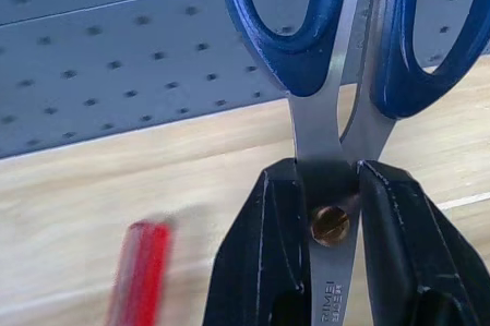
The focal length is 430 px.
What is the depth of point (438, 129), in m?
0.255
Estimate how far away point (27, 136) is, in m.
0.270
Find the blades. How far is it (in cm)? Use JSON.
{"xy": [331, 120], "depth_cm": 9.9}
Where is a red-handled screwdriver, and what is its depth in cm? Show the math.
Pixel: (140, 289)
Endpoints: (110, 304), (158, 314)
Size in the image = sqrt((158 - 110)**2 + (314 - 304)**2) = 49 px
Actual size ~ 2.4 cm
Distance from the camera = focal length * actual size / size in the image = 430 * 2.4 / 49 = 21.1 cm
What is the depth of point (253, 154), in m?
0.254
